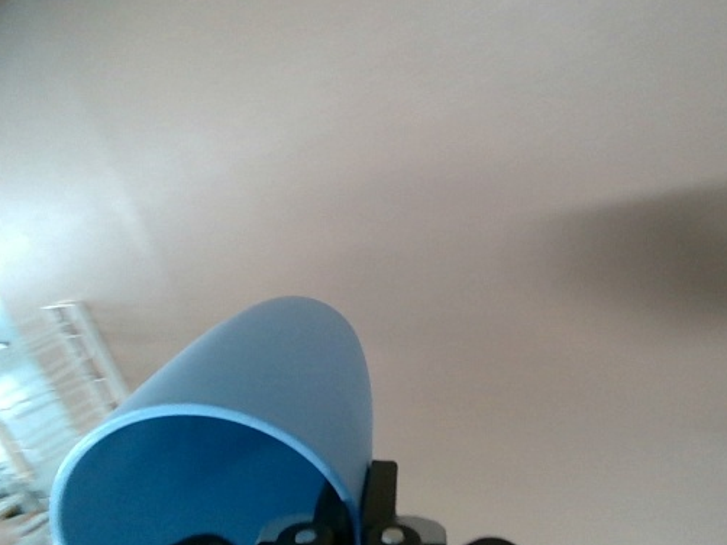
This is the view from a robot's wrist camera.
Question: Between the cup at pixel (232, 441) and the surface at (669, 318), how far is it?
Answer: Around 25.1 cm

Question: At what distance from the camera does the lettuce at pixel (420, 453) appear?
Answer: I can't spot any lettuce.

